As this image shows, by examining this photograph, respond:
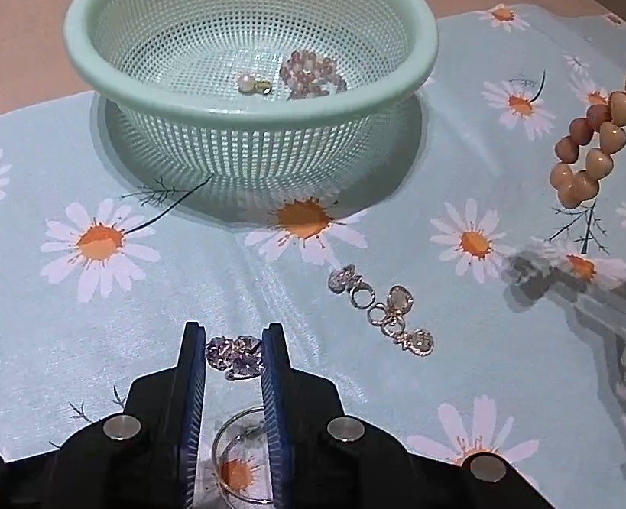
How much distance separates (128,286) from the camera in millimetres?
208

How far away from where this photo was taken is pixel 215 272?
0.725 feet

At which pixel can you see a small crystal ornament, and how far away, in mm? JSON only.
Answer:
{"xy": [235, 359], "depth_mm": 200}

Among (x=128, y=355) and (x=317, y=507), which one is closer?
(x=317, y=507)

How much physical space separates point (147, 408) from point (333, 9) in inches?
12.09

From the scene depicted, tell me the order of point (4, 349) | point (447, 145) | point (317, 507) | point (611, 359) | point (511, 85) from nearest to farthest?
point (317, 507), point (4, 349), point (611, 359), point (447, 145), point (511, 85)

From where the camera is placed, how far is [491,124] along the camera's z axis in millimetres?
307

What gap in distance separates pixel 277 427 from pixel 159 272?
0.481ft

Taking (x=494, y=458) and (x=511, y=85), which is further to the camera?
(x=511, y=85)

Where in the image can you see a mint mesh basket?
(419, 61)

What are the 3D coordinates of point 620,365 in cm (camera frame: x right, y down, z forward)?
(17.6, 6.4, 22.0)

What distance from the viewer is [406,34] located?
0.256 metres

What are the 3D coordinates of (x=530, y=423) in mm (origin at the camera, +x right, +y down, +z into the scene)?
(106, 80, 198)

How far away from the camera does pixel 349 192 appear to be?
10.24 inches

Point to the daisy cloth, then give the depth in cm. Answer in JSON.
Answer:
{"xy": [2, 306], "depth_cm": 18.8}

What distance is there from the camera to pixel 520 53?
0.365 m

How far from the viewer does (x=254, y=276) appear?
224mm

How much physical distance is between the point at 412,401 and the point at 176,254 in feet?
0.429

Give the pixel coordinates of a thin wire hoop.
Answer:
(248, 460)

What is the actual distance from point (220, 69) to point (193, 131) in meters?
0.126

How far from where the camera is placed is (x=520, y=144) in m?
0.302
